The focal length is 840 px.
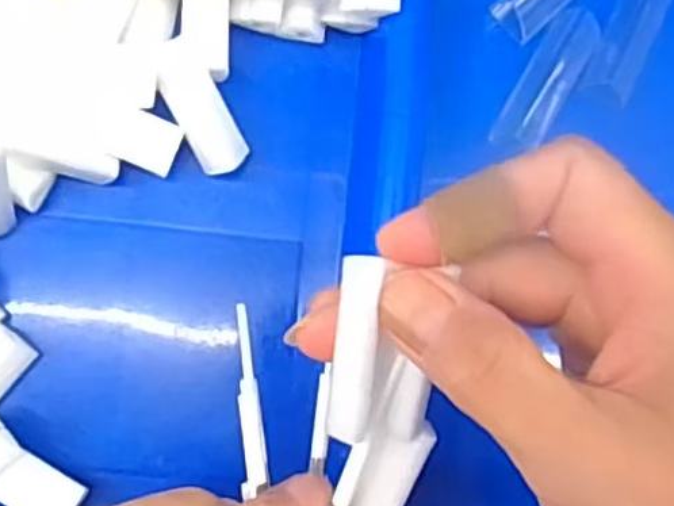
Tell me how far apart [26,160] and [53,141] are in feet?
0.037

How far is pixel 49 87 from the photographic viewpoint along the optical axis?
28.4 cm

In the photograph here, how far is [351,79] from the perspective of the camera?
0.310m

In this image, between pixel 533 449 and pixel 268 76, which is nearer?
pixel 533 449

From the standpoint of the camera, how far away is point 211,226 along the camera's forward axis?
0.303m

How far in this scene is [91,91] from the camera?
28.7cm

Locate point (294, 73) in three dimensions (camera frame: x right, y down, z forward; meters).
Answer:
(-0.016, -0.065, 0.313)

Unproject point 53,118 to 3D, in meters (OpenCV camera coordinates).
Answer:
(-0.097, -0.045, 0.286)

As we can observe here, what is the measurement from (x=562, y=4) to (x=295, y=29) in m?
0.101

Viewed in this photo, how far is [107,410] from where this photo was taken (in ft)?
0.945

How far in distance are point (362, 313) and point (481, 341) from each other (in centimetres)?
3.1

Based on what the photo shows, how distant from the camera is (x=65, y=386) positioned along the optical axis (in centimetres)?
28.9

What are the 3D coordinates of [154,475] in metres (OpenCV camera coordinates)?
(-0.064, 0.079, 0.289)

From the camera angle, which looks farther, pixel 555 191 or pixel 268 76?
pixel 268 76

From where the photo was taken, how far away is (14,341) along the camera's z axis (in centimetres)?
28.0

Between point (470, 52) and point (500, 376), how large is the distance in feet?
0.585

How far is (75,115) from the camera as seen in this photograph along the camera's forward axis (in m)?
0.287

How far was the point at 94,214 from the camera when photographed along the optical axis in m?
0.300

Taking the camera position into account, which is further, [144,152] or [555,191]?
[144,152]
